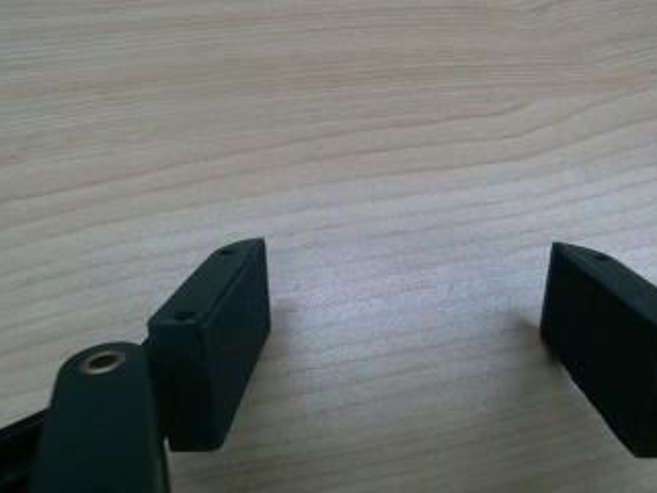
Along the viewing direction, how far away is point (575, 317)? Use centimetres.
Answer:
7.8
How far away does point (210, 62) sit from the point where this was shot? Use centimetres.
Answer:
16.4
From the camera's point of view, which is nearer: point (103, 362) or point (448, 426)?
Answer:
point (103, 362)
In terms of distance from the camera, does point (54, 183) exceed point (276, 366)? Write 1 for yes and 0 for no.
Answer:
1
Find the distance between point (584, 177) and point (448, 426). Use centimetres.
Answer:
8.6
